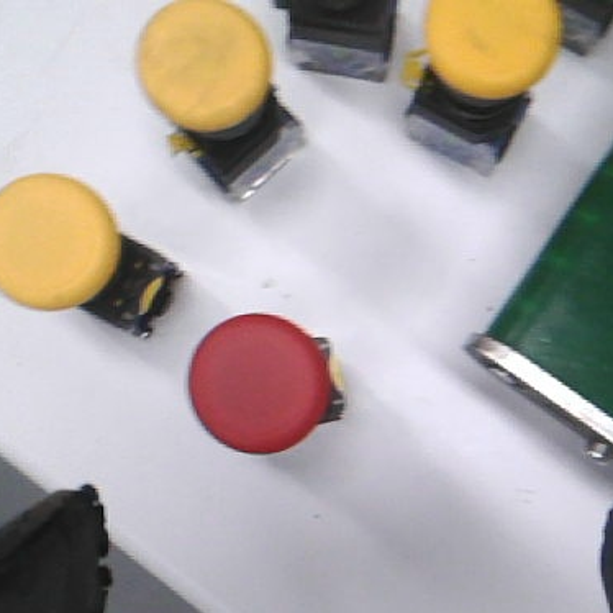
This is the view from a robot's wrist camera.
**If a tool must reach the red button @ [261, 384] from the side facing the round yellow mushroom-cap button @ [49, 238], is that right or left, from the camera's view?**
Left.

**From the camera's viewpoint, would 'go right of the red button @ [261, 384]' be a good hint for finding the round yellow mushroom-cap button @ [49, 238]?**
No.

